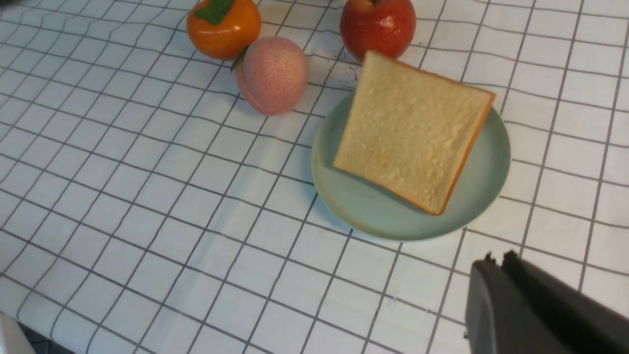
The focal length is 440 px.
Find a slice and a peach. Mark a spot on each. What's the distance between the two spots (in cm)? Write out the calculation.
Slice: at (418, 113), depth ≈ 41.1 cm
Peach: at (271, 70), depth ≈ 44.6 cm
Gap across the image ≈ 14.7 cm
Depth gap = 44.6 - 41.1 = 3.5 cm
Total distance = √(gap across the image² + depth gap²) = √(14.7² + 3.5²) = 15.1 cm
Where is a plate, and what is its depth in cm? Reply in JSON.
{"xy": [376, 213], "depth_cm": 41.7}
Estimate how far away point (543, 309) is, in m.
0.088
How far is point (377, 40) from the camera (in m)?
0.454
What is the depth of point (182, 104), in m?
0.543
